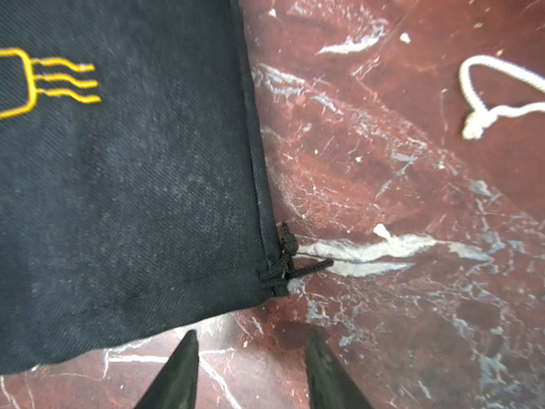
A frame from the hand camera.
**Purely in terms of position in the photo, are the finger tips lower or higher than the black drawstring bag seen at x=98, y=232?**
The finger tips are lower in the photo.

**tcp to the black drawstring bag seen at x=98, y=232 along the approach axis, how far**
Projected onto the approach axis, the distance from the fingertips to the black drawstring bag seen at x=98, y=232 comes to 0.6 inches.

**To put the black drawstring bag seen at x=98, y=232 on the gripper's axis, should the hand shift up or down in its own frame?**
To aim directly at the black drawstring bag seen at x=98, y=232, the end effector must shift, in its own frame, up.

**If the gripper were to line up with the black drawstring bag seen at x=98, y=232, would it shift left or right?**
With the gripper as reference, the black drawstring bag seen at x=98, y=232 sits to the left.

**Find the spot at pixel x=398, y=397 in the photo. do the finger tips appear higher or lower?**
In the photo, the finger tips appear higher than the spot at pixel x=398, y=397.

